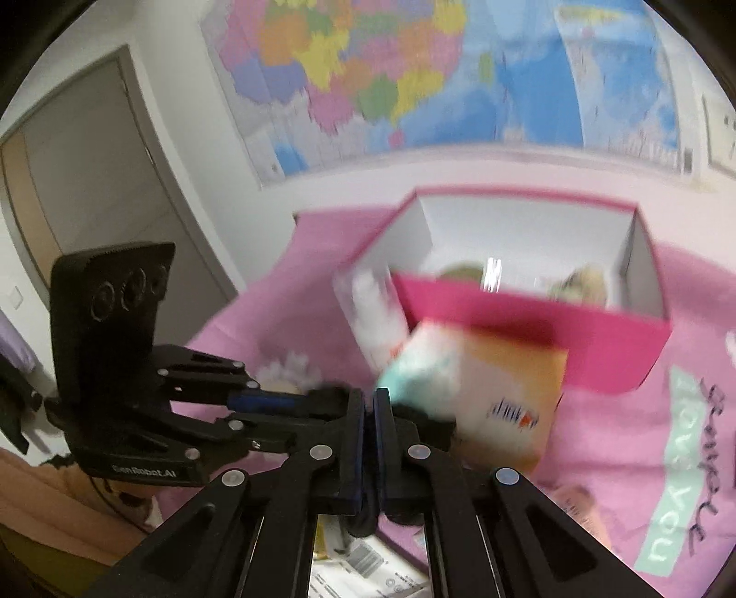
With the spot at column 268, row 439 as zero, what's the depth of the spot at column 438, row 217? Tell me briefly.
Just about 9 in.

Compute the depth difference, the spot at column 361, row 103 minus the spot at column 478, row 148. Answer in a sentence.
Depth difference is 2 in.

Where along the depth axis is the spot at column 561, row 142, counting from the camera? Tell me briefly.
Estimated at 9 in.

Determine whether the spot at column 366, row 141 or the spot at column 405, row 346 is closer to the camera. Tell me briefly.
Closer: the spot at column 405, row 346

The spot at column 361, row 103 to the spot at column 438, row 217, how far? Answer in a sentence.
I get 9 in.

